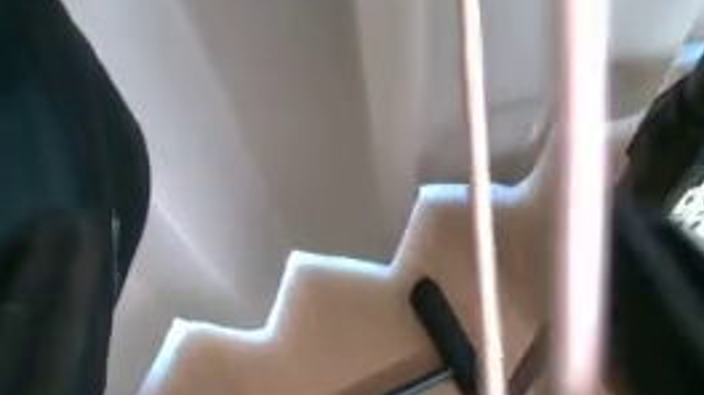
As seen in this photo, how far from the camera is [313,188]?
105.7 cm

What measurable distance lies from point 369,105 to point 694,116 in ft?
1.88

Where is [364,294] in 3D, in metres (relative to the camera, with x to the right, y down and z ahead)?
(0.013, 0.140, 1.252)

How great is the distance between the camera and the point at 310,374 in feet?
3.96

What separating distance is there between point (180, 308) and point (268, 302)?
12.3cm

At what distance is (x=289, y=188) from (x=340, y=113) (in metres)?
0.17

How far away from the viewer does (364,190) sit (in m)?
1.07

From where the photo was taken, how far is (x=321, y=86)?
2.805 feet

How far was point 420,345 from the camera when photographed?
3.987 feet

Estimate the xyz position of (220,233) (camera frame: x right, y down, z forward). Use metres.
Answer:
(-0.154, 0.042, 0.995)

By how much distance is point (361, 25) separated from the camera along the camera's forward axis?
2.538ft

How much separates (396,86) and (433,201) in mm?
418

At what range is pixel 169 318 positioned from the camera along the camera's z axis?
3.889 ft

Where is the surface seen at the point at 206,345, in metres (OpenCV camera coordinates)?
(-0.211, 0.212, 1.233)

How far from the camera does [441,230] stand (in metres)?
1.28

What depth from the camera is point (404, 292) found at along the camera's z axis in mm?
1250
